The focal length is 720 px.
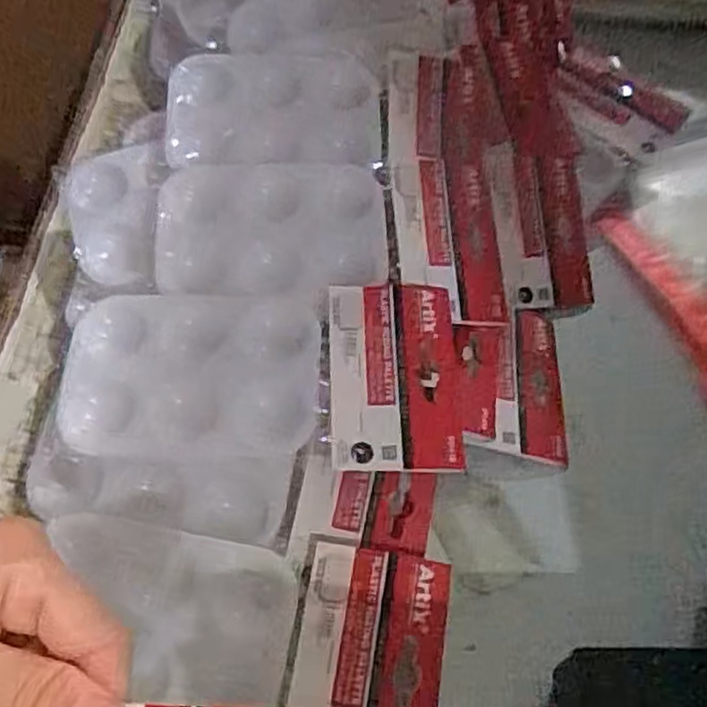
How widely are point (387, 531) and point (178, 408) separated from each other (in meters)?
0.116

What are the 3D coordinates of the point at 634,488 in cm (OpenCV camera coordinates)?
(15.3, 7.3, 39.1)

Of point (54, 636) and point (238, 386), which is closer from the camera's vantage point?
point (54, 636)

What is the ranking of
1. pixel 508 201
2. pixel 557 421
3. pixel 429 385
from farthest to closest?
1. pixel 508 201
2. pixel 557 421
3. pixel 429 385

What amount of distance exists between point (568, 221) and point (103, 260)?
0.944 feet

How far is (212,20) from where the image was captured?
0.497 metres

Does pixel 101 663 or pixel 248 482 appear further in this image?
pixel 248 482

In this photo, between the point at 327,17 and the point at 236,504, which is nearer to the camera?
the point at 236,504

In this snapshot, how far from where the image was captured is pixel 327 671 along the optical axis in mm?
315

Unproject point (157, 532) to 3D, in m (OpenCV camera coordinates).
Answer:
(-0.091, 0.083, 0.334)

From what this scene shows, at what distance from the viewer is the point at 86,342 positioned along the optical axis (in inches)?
14.18

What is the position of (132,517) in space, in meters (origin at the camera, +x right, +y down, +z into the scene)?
(-0.103, 0.077, 0.336)

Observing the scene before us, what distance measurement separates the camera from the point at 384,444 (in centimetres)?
34.2

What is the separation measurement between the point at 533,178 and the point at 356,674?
31.1cm

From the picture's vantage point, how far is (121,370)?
351mm

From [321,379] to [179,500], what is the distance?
8.9cm

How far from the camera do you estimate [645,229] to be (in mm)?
491

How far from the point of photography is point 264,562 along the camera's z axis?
0.333 meters

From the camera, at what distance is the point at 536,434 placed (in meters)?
0.397

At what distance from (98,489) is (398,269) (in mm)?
191

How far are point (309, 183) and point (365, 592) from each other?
0.219 metres

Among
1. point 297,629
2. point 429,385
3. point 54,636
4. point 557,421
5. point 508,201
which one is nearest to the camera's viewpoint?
point 54,636

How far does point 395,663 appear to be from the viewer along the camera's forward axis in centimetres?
31.4
